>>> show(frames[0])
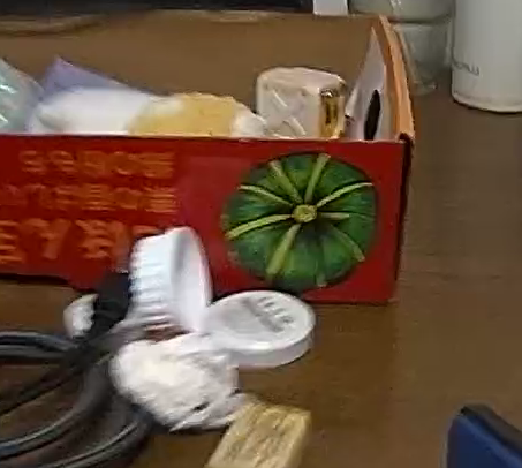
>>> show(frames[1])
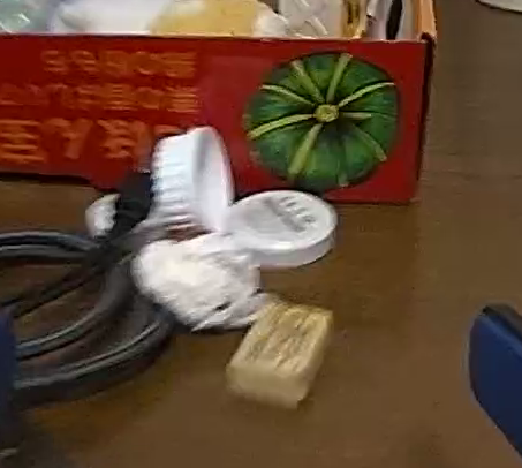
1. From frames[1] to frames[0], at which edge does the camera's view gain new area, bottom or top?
top
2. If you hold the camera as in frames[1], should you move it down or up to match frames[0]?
up
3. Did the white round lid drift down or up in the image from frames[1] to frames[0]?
down
